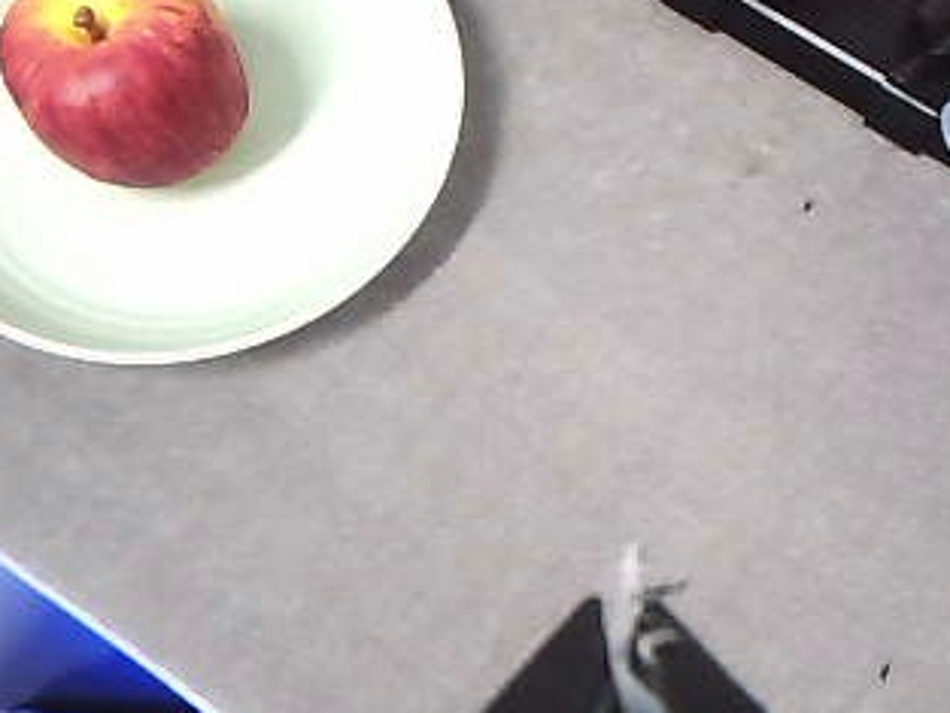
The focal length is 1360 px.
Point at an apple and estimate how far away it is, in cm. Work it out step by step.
Location: (119, 53)
Endpoints: (32, 129), (216, 12)
Size in the image = √((216 - 32)² + (129 - 12)²) = 218 px
Real size ≈ 6.8 cm
Depth = focal length × real size / size in the image = 1360 × 6.8 / 218 = 42.4 cm
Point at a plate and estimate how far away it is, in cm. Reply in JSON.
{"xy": [71, 265], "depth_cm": 46.4}
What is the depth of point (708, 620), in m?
0.442
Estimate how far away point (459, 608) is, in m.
0.440
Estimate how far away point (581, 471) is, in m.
0.457
